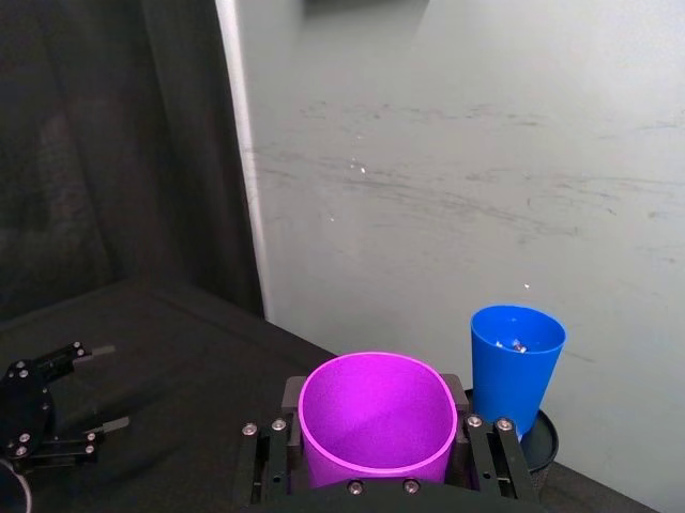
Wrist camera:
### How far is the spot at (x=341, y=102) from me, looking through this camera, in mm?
769

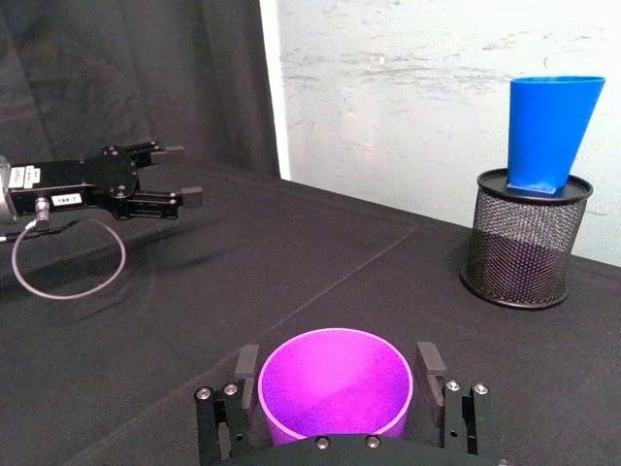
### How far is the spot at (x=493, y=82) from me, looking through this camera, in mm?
636

